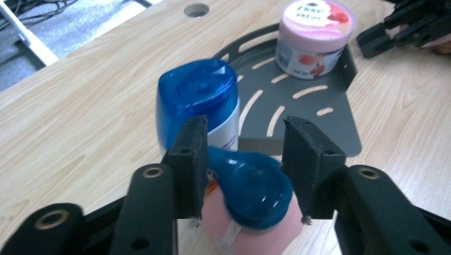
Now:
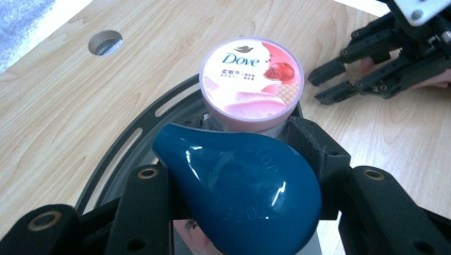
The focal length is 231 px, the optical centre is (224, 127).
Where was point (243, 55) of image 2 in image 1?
[311, 7]
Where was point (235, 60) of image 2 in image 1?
[306, 9]
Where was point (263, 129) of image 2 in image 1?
[324, 51]
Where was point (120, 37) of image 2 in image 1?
[207, 9]
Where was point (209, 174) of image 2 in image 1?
moved
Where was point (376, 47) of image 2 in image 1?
[412, 14]
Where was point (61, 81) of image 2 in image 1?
[164, 29]
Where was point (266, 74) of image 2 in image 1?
[328, 17]
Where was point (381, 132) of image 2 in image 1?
[410, 80]
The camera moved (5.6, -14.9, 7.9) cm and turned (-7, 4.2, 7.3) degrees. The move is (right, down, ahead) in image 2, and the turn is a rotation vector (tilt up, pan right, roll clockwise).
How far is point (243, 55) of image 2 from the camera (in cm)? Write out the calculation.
Match in image 1: (311, 7)
Lens distortion: small
Corrected for the turn = (311, 7) rotated by (7, -4.2, -7.3) degrees = (280, -38)
Parallax in y = -38 - 55 = -93 px
Pixels from centre = -38 - 127 = -165 px
Depth = (focal length · move down - pixels from centre · move ahead) / parallax = (231 · (-14.9) - (-165) · 7.9) / (-93) = (-3441.9 - (-1303.5)) / (-93) = -2138.4 / (-93) = 23.0 cm
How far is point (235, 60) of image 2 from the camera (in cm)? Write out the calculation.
Match in image 1: (306, 9)
Lens distortion: small
Corrected for the turn = (306, 9) rotated by (7, -4.2, -7.3) degrees = (275, -35)
Parallax in y = -35 - 60 = -95 px
Pixels from centre = -35 - 127 = -162 px
Depth = (focal length · move down - pixels from centre · move ahead) / parallax = (231 · (-14.9) - (-162) · 7.9) / (-95) = (-3441.9 - (-1279.8)) / (-95) = -2162.1 / (-95) = 22.8 cm
